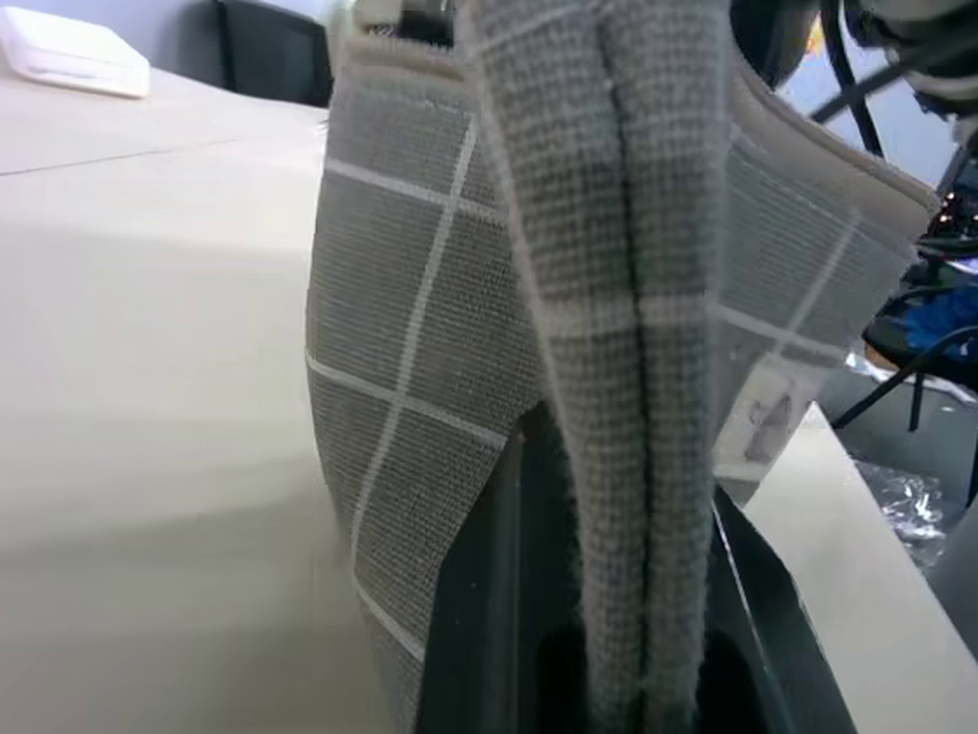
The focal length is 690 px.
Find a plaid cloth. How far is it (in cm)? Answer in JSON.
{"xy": [705, 250], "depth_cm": 5.9}
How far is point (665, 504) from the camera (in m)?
0.06
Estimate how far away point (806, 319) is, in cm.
13.0
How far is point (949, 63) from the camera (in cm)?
24.5
